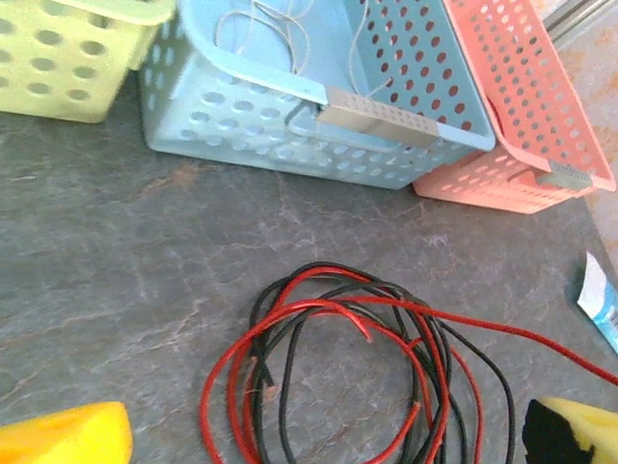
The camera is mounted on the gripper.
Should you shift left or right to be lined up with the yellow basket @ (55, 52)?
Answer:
Left
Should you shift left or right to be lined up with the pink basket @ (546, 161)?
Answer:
Right
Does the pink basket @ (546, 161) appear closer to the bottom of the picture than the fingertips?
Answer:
No
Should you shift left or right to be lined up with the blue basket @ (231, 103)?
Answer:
Left
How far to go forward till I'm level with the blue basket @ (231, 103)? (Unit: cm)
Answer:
About 13.9 centimeters
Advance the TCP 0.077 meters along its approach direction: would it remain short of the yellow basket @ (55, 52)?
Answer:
Yes
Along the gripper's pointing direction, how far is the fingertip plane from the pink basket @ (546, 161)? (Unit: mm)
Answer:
About 251 millimeters
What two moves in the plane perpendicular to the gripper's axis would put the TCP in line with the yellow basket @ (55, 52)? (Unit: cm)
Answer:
10.3 centimeters left / 7.1 centimeters up
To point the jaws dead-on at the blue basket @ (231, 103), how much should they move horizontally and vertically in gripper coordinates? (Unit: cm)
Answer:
4.3 centimeters left / 5.0 centimeters up
